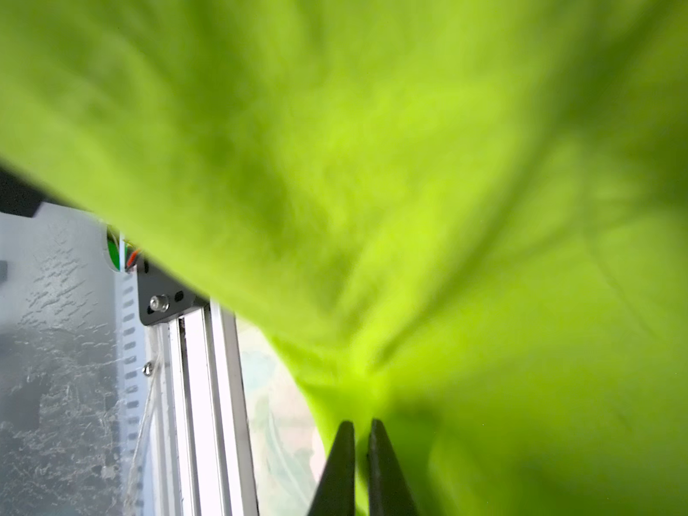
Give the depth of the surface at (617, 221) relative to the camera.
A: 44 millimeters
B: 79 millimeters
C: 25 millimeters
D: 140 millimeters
B
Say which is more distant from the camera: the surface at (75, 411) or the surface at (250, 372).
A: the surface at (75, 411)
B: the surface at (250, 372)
A
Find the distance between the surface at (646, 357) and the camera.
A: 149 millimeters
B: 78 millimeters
B
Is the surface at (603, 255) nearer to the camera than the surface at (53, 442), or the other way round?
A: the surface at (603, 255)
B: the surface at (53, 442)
A
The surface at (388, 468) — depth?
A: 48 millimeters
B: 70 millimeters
B
